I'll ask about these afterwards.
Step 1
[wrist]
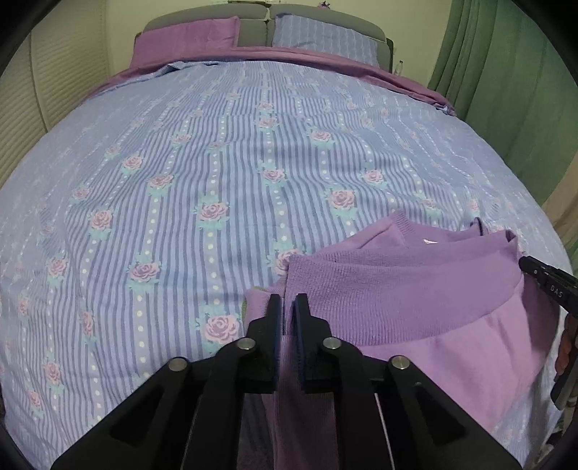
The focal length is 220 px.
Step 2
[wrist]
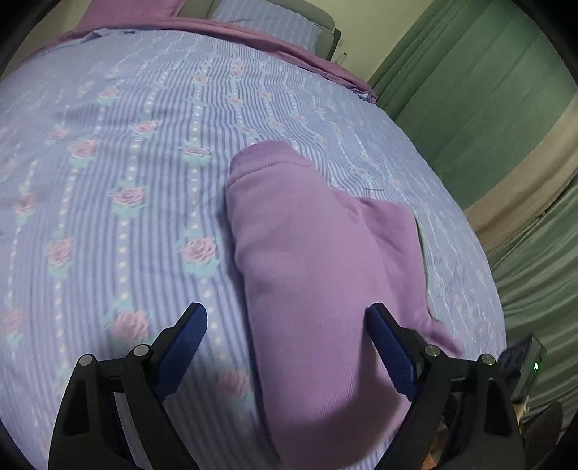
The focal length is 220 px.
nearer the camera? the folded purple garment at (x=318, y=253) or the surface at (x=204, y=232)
the folded purple garment at (x=318, y=253)

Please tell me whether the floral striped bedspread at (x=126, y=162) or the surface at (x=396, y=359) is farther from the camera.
the floral striped bedspread at (x=126, y=162)

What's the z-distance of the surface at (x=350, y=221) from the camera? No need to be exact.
5 inches

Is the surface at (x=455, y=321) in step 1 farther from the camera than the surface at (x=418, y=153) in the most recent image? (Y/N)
N

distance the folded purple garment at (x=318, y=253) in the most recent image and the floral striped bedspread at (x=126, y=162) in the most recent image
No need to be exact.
6 inches

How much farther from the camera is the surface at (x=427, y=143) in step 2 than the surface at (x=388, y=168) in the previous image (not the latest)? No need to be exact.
39 inches

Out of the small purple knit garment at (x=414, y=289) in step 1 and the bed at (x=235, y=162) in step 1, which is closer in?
the small purple knit garment

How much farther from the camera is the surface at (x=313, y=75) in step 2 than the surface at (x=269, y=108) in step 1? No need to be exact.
8 inches

